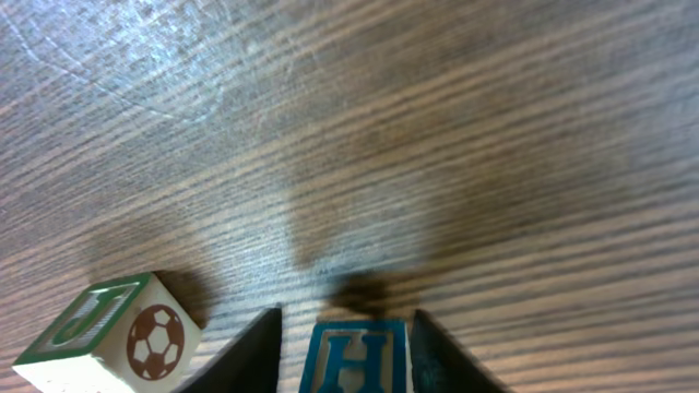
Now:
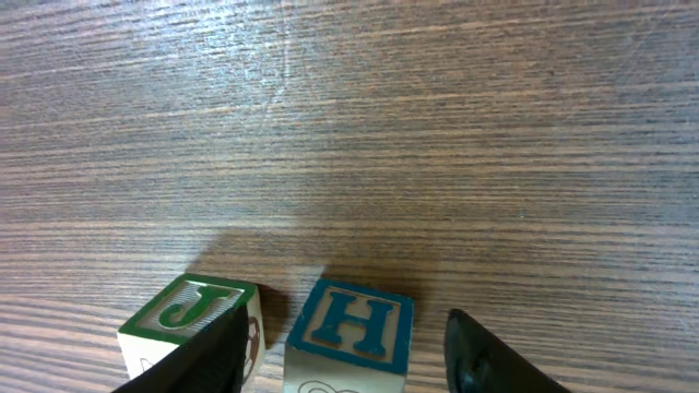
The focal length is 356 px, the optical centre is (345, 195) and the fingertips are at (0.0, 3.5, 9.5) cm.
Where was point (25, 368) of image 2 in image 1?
out of view
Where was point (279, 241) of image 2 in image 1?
[144, 224]
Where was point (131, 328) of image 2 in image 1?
[29, 356]
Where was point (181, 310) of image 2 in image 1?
[77, 323]
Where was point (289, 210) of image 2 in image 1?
[132, 188]
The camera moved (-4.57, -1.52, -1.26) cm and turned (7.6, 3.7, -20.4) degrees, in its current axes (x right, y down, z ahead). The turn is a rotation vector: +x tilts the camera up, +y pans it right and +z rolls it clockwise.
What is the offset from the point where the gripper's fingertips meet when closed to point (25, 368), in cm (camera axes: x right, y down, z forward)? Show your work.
Match in image 1: out of view, so can't triangulate
Depth ≈ 16.6 cm
Right of the camera ≈ -15.1 cm
Down from the camera ≈ 8.2 cm
From the fingertips = (right, down, depth) - fingertips = (-15.1, 8.2, 16.6) - (0.0, 3.5, 9.5) = (-15.1, 4.7, 7.1) cm
If I closed now, would that point be between the fingertips? no
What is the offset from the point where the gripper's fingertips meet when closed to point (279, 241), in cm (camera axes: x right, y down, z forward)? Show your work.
Match in image 1: (144, 224)
Lens distortion: small
With the camera's turn undone = (144, 224) rotated by (-7.6, -3.7, 20.4) degrees = (106, 193)
Shift in x = 106 - 279 = -173 px
Pixels from centre = 106 - 345 = -239 px
Depth = (focal length * move right - pixels from centre * move ahead) / shift = (356 * (-4.57) - (-239) * (-1.26)) / (-173) = (-1626.92 - 301.14) / (-173) = -1928.06 / (-173) = 11.1 cm
Right of the camera = (x - centre x) * depth / focal length = (279 - 345) * 11.1 / 356 = -2.1 cm
Down from the camera = (y - centre y) * depth / focal length = (241 - 195) * 11.1 / 356 = 1.4 cm
From the fingertips = (right, down, depth) - fingertips = (-2.1, 1.4, 11.1) - (0.0, 3.5, 9.5) = (-2.1, -2.1, 1.6) cm
If I closed now, would that point be between the fingertips? no
